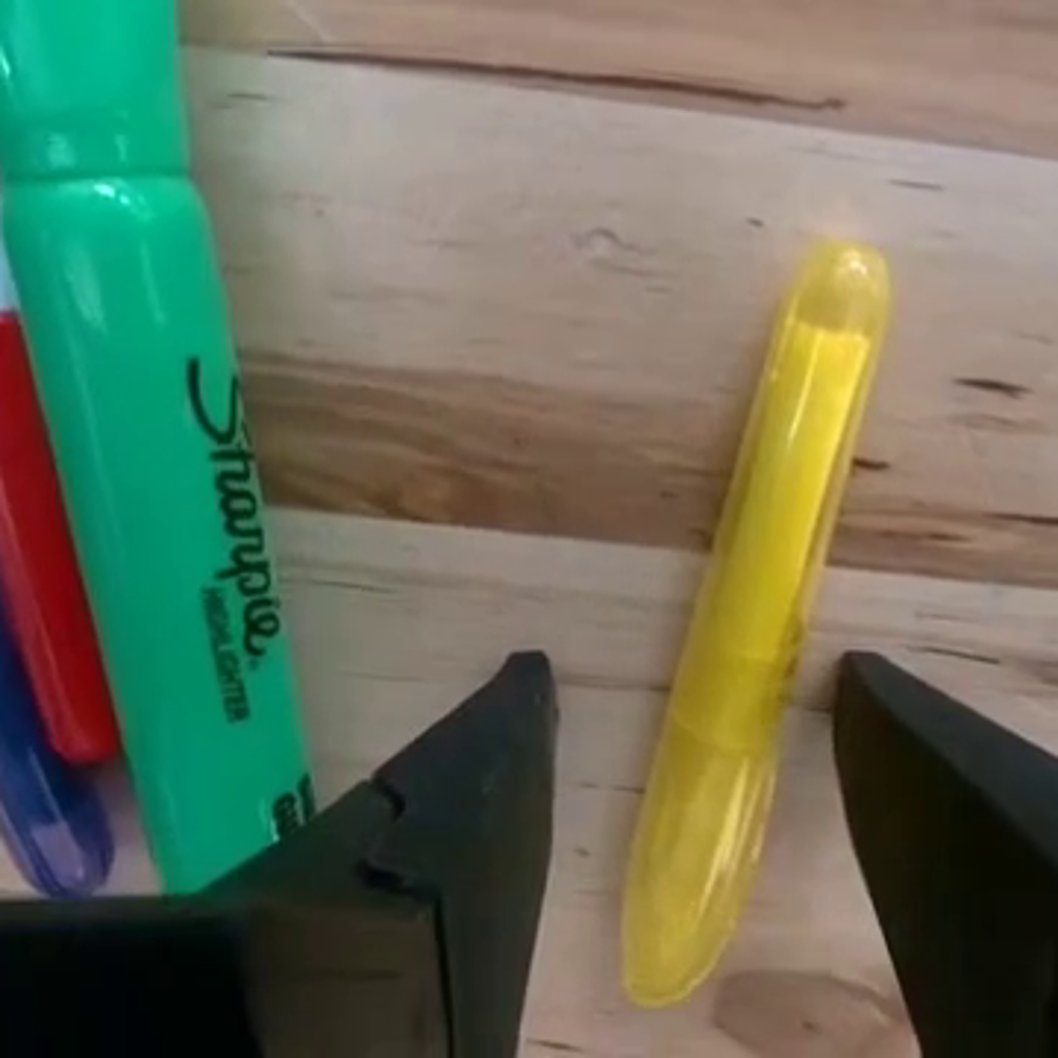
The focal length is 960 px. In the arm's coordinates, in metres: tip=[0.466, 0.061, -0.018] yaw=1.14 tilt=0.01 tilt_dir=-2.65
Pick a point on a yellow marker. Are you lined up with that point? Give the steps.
Yellow marker: pixel (759, 636)
Going straight down, the gripper lands at: (702, 693)
Error right in the picture ≈ 0.004 m
Error up in the picture ≈ 0.013 m
Picture right, in the arm's axes = (cos(yaw), sin(yaw)) = (cos(1.14), sin(1.14)) = (0.418, 0.909)
Picture up, in the arm's axes = (-sin(yaw), cos(yaw)) = (-0.909, 0.418)
Move = error right · picture right + error up · picture up = 0.004 · (0.418, 0.909) + 0.013 · (-0.909, 0.418) = (-0.010, 0.009) m
Target = tip + move = (0.466, 0.061) + (-0.010, 0.009) = (0.456, 0.070) m
Length of the move = √((-0.010)² + 0.009²) = 0.013 m
Lined up (within 0.02 m)? 0.013 < 0.02, so yes
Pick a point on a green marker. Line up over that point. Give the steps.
Green marker: pixel (142, 412)
Going straight down, the gripper lands at: (702, 693)
Error right in the picture ≈ -0.050 m
Error up in the picture ≈ 0.037 m
Picture right, in the arm's axes = (cos(yaw), sin(yaw)) = (cos(1.14), sin(1.14)) = (0.418, 0.909)
Picture up, in the arm's axes = (-sin(yaw), cos(yaw)) = (-0.909, 0.418)
Move = error right · picture right + error up · picture up = -0.050 · (0.418, 0.909) + 0.037 · (-0.909, 0.418) = (-0.055, -0.030) m
Target = tip + move = (0.466, 0.061) + (-0.055, -0.030) = (0.411, 0.031) m
Length of the move = √((-0.055)² + (-0.030)²) = 0.063 m
Lined up before moving (within 0.02 m)? 0.063 ≥ 0.02, so no
